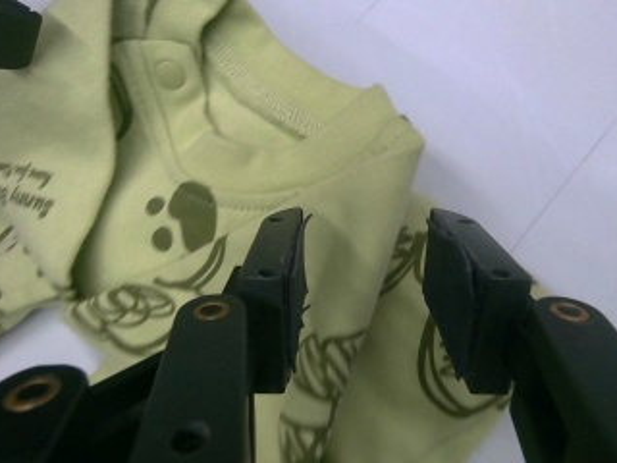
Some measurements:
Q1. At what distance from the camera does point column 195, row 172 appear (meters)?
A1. 0.166 meters

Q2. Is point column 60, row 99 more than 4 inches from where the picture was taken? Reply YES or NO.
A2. YES

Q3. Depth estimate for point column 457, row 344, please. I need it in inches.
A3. 3.1 inches

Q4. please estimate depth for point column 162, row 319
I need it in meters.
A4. 0.127 meters

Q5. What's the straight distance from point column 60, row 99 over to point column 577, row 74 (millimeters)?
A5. 198 millimeters

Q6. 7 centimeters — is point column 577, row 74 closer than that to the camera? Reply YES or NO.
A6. NO

